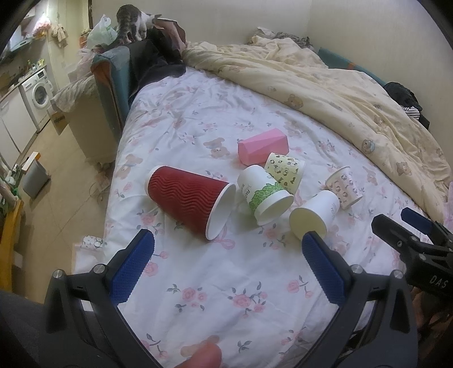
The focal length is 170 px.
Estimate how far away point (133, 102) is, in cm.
46.1
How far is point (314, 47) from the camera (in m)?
1.145
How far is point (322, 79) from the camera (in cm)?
70.3
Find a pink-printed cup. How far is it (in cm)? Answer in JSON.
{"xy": [344, 191], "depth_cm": 28.9}
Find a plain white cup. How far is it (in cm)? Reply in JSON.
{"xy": [314, 215], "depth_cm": 22.8}
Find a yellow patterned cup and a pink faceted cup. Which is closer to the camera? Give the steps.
Yellow patterned cup: at (286, 170), depth ~ 29.5 cm
Pink faceted cup: at (263, 146), depth ~ 33.5 cm
Comparison: 29.5 < 33.5
Closer to the camera: yellow patterned cup
